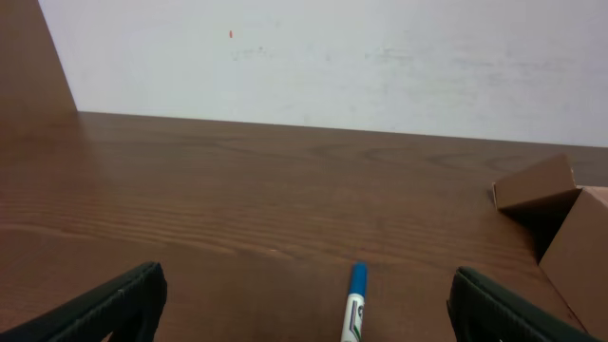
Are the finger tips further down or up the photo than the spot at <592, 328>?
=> The finger tips are further up in the photo.
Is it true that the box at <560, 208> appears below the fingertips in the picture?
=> No.
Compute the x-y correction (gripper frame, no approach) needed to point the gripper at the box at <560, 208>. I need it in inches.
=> The in-plane displacement from the gripper axis to the box at <560, 208> amounts to 10.8 inches right and 4.2 inches down.
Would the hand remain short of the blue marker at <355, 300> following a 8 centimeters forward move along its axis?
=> Yes
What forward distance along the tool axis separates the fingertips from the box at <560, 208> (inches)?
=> Roughly 8.1 inches.
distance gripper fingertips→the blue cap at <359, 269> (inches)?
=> It measures 8.9 inches.
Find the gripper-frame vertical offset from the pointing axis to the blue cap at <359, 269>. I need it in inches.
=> The up/down offset of the blue cap at <359, 269> from the tool axis, in the gripper frame, is 5.9 inches down.
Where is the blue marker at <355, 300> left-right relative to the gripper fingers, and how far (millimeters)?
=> Roughly 43 millimeters right.
